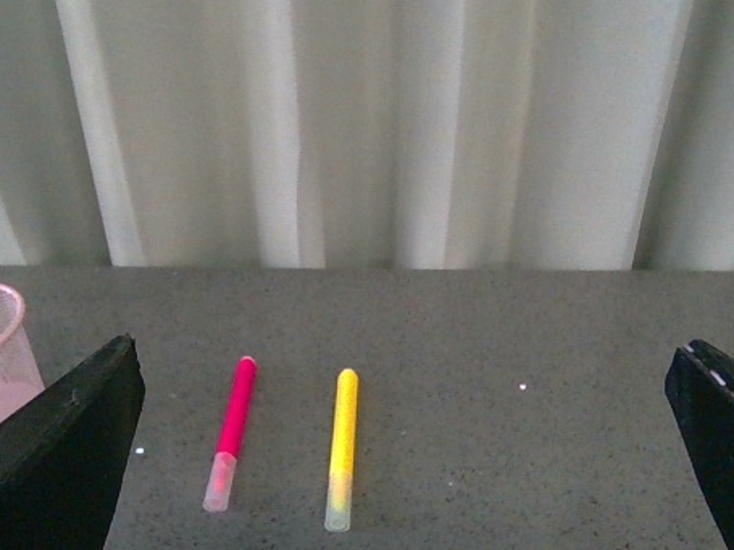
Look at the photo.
end effector tip to the pink pen seen at (x=231, y=429) distance (inches): 15.2
